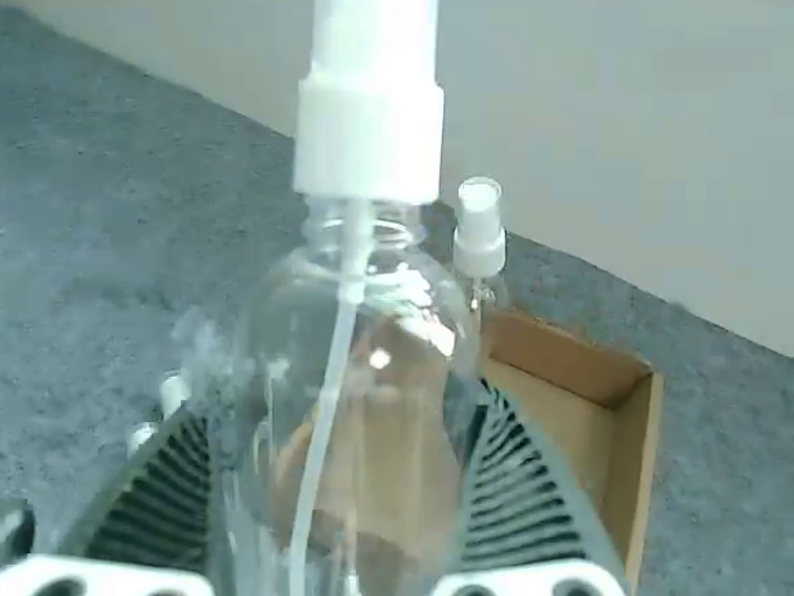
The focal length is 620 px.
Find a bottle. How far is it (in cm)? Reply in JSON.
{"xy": [479, 237], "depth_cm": 25.8}
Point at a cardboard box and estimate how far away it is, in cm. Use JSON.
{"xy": [594, 398], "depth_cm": 35.6}
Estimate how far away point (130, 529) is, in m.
0.083
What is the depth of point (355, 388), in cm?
9.6
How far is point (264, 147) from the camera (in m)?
0.505
